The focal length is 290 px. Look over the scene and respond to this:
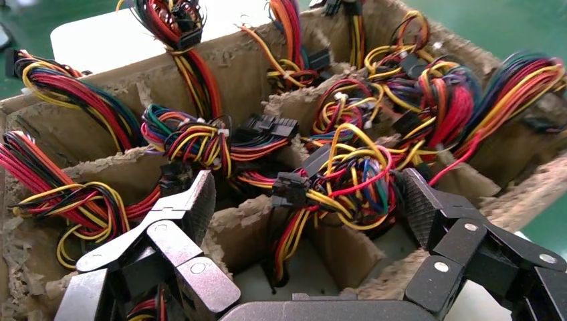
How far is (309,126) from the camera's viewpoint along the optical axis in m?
0.27

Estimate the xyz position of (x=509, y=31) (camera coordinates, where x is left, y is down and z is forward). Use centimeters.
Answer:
(-118.3, -69.8, 152.6)

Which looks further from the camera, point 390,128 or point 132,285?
point 390,128

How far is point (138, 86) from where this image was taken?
246 mm

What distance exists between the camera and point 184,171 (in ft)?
0.61

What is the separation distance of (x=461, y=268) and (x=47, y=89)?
0.911ft

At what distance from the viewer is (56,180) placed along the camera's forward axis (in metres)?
0.17

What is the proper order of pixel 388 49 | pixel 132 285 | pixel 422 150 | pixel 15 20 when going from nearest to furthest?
1. pixel 132 285
2. pixel 422 150
3. pixel 388 49
4. pixel 15 20

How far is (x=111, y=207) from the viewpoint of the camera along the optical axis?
7.54 inches

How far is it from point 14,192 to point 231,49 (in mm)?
197

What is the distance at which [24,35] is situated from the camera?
1579mm

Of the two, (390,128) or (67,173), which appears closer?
(67,173)

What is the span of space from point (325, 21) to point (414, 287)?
294mm

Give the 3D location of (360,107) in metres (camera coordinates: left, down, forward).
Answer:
(-0.058, -0.043, 0.225)

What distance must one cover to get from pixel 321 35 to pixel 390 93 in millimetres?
112

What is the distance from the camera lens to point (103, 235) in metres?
0.20

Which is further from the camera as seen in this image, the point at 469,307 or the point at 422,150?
the point at 469,307

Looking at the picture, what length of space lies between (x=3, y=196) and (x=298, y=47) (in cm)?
24.9

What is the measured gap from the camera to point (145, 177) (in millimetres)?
216

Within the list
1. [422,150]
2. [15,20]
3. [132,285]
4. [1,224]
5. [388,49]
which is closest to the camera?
[132,285]

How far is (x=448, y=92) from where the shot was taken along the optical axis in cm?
20.6

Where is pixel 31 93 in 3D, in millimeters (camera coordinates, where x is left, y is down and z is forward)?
(195, -54, 222)

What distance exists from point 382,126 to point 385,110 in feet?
0.04
